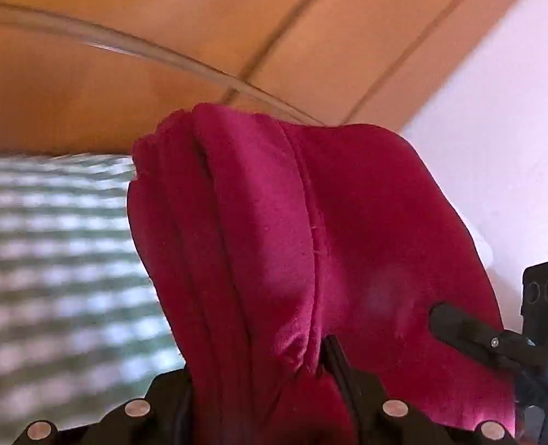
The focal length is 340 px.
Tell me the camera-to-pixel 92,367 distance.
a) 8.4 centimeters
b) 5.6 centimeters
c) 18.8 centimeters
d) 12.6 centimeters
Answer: c)
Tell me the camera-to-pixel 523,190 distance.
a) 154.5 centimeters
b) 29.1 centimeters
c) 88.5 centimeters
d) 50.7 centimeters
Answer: c)
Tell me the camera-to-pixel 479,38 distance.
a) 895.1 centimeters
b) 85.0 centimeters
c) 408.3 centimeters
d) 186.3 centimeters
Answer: b)
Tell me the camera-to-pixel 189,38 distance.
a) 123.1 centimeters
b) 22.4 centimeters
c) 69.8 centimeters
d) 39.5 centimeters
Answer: d)
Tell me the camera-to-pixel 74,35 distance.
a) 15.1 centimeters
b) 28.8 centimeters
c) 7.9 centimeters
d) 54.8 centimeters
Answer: b)
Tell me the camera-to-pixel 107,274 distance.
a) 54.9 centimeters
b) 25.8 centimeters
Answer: b)
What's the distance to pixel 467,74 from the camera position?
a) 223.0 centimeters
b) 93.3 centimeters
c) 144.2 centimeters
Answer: b)
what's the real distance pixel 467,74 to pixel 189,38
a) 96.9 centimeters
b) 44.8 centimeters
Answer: a)
